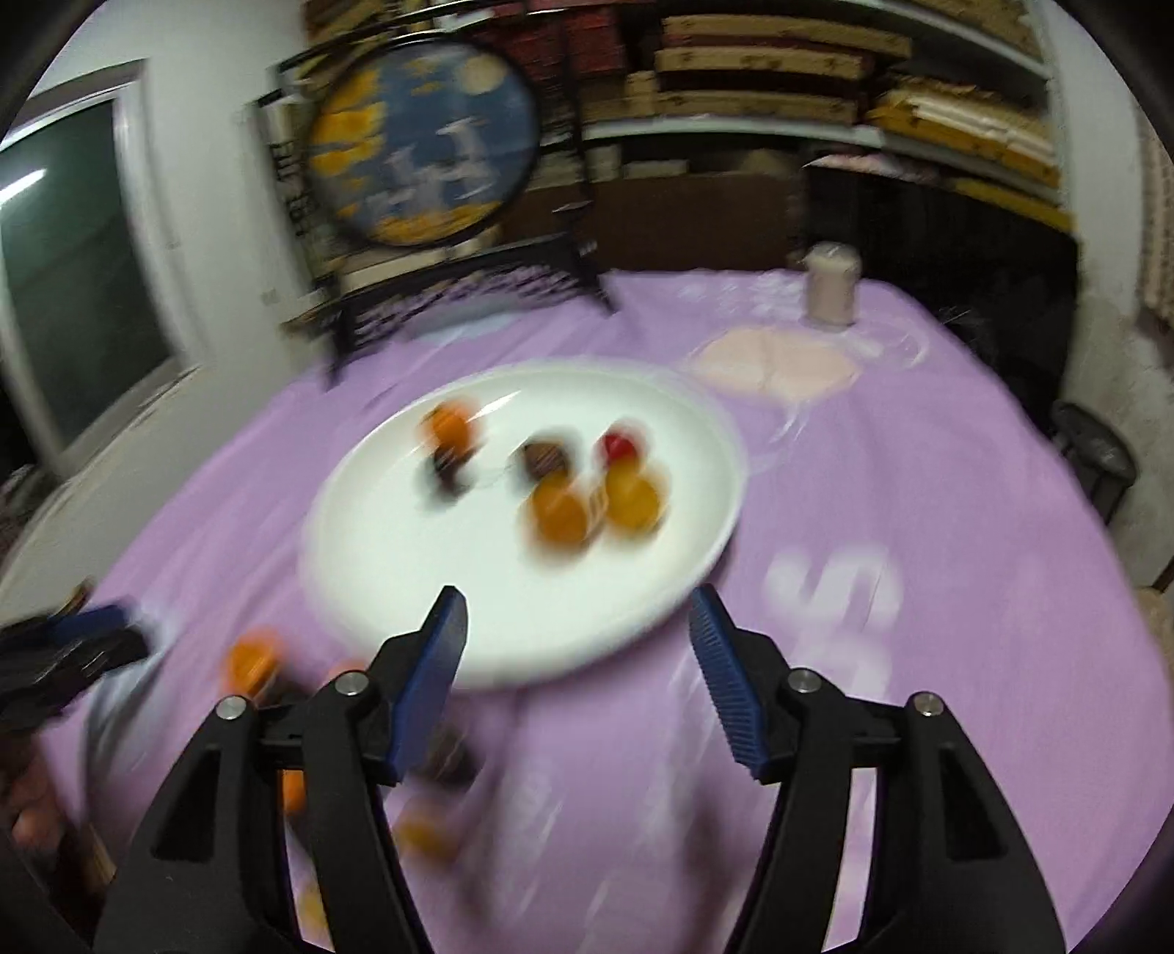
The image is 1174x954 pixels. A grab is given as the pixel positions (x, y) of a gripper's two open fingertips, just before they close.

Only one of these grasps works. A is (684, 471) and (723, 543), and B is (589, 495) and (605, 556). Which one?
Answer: B

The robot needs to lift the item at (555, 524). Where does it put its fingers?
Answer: [[517, 536], [677, 514]]

